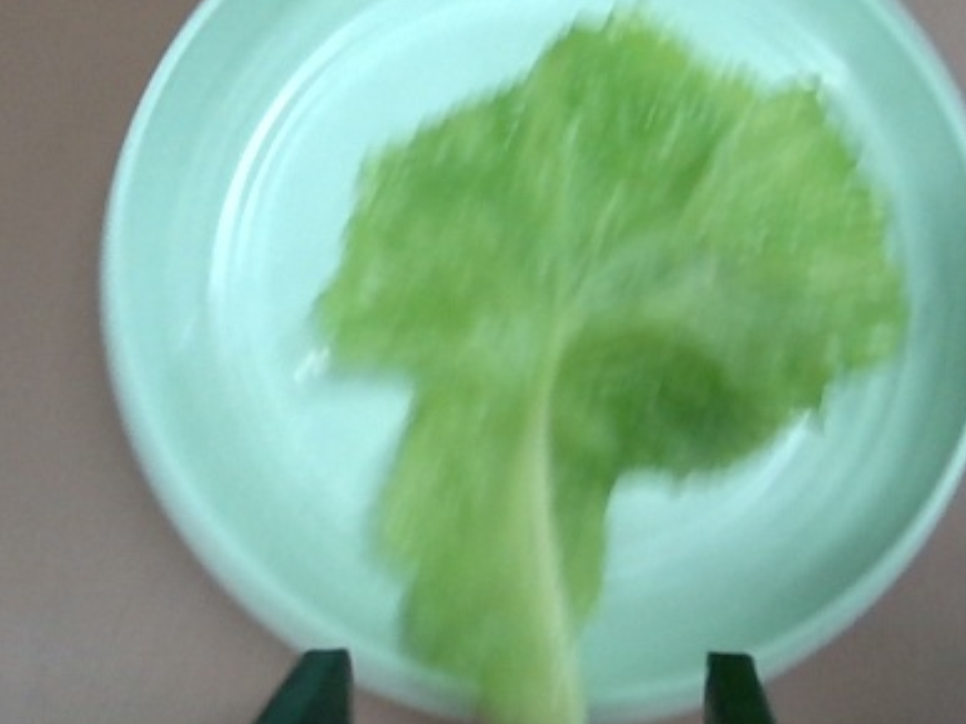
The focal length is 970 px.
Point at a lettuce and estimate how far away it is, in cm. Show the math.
Pixel: (618, 269)
Edges: (401, 571), (753, 86)
Size in pixels = √((753 - 401)² + (571 - 86)²) = 599 px
Physical size ≈ 14.2 cm
Distance = focal length × physical size / size in pixels = 970 × 14.2 / 599 = 23.0 cm
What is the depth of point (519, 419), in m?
0.209
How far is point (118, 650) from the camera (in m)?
0.215
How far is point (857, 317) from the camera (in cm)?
22.4
